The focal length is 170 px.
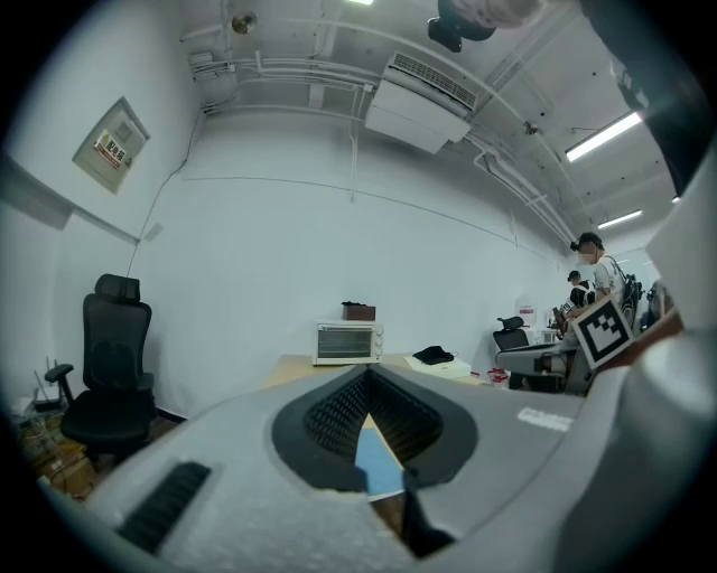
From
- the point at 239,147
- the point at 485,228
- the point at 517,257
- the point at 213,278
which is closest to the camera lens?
the point at 213,278

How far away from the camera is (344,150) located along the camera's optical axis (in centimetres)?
140.4

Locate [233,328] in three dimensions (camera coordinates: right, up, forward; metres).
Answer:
(-0.885, -0.307, 0.974)

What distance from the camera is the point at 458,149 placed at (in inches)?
68.71

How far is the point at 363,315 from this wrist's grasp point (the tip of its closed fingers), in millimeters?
983

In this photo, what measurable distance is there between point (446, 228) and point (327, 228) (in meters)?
1.187

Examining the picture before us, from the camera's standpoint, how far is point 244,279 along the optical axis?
104.2 centimetres

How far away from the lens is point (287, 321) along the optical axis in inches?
42.90

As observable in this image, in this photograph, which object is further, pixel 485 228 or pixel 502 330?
pixel 485 228

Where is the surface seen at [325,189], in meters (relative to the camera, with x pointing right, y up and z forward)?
(-0.315, 0.791, 1.297)

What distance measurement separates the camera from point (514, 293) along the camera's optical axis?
183.5 cm

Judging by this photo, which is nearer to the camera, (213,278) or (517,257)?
(213,278)

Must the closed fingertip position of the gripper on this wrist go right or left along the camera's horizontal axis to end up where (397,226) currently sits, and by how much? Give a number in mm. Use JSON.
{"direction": "right", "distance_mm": 292}

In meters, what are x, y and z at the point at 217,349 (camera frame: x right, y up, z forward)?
(-1.005, -0.459, 0.918)

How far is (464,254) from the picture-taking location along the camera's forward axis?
1.614 metres

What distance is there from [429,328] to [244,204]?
183.4cm

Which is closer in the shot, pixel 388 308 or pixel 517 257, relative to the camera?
pixel 388 308

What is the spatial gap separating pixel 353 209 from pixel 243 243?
895 millimetres

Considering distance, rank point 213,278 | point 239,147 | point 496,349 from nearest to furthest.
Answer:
point 213,278 → point 239,147 → point 496,349

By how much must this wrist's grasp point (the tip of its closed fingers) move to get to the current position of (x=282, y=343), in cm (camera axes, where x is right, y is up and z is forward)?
(-55.6, -35.4, 95.0)

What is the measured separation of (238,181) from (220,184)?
0.167 m

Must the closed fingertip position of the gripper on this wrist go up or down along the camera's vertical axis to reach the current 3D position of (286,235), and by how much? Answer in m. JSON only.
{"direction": "up", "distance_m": 0.410}

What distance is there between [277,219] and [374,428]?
53.52 inches

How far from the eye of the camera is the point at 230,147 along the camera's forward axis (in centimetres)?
109.0

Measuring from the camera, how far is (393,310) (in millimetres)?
1313

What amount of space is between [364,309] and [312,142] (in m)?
1.634

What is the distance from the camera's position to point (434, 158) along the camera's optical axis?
67.98 inches
